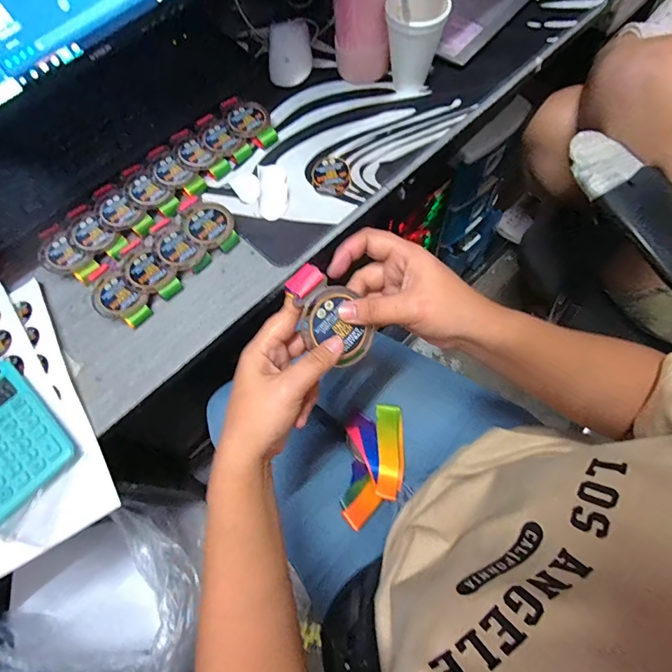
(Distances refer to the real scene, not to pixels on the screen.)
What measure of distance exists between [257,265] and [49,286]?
0.821ft

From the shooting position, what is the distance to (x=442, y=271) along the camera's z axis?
0.310 metres

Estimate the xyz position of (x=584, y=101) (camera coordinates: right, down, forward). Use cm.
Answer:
(39.6, -37.3, 65.1)

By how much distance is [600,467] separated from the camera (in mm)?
264

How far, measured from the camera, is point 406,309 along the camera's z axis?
0.295 meters

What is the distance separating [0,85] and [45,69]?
0.178ft

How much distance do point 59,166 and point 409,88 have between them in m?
0.483

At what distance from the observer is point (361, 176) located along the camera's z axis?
1.697 feet

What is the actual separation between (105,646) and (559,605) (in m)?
0.610

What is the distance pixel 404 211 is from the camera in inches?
28.35

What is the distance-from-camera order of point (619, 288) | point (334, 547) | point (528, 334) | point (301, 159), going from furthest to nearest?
point (619, 288) > point (301, 159) > point (334, 547) > point (528, 334)

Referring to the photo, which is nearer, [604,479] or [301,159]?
[604,479]

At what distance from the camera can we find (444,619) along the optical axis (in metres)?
0.247

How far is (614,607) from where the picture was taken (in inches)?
7.82

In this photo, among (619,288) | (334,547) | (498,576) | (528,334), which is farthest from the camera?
(619,288)

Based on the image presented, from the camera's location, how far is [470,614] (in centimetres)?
24.1

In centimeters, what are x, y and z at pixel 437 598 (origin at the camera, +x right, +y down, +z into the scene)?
(7.0, 18.0, 26.2)

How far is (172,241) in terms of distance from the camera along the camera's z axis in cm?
47.5

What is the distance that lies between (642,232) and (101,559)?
0.930 m

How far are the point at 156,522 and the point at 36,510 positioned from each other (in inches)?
11.25

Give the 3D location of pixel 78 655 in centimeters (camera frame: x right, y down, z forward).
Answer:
(-34.3, 42.5, 50.5)

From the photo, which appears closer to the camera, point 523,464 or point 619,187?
point 523,464

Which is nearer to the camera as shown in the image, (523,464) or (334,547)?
(523,464)
